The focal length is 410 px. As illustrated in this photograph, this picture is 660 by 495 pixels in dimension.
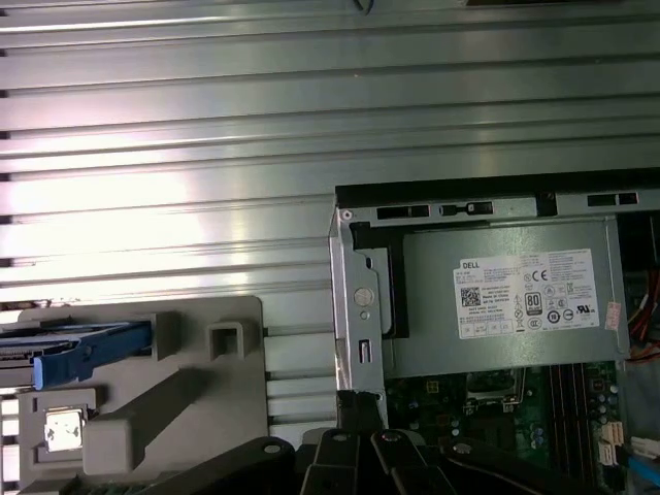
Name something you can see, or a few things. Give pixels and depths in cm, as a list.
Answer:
- disk [89, 350]: 24.3 cm
- grey holder plate [205, 411]: 36.2 cm

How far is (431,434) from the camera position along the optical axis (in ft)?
1.143

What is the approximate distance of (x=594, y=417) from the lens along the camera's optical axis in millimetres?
350

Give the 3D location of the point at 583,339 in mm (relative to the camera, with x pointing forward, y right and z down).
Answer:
(218, 137, 47)

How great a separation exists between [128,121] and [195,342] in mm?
217

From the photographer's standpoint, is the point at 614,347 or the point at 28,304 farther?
the point at 28,304

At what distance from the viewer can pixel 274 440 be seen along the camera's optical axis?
10.4 centimetres

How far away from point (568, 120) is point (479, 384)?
0.266 m

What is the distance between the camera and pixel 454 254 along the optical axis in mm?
219

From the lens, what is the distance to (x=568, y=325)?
8.61 inches

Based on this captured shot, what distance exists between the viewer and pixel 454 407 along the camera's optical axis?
35.1 centimetres

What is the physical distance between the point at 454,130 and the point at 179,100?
262mm

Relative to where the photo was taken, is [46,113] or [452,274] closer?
[452,274]

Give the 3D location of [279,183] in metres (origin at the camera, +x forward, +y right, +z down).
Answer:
(0.381, -0.047, -0.065)

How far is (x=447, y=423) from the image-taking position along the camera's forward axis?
13.69 inches

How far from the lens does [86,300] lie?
371 mm

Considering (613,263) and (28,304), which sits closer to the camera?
(613,263)

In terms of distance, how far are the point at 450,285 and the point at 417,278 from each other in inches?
0.72
